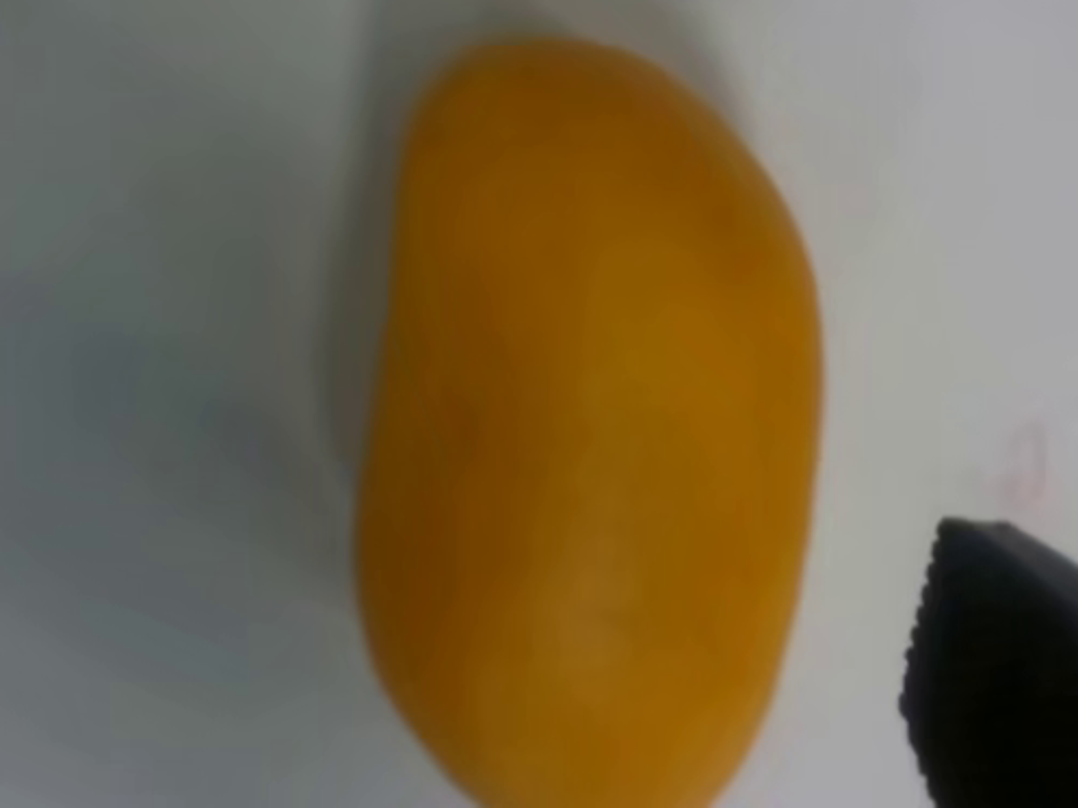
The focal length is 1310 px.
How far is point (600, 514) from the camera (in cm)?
16.5
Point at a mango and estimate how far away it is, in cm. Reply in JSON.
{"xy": [585, 416], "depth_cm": 16.3}
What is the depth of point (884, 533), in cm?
22.6
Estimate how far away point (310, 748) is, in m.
0.24
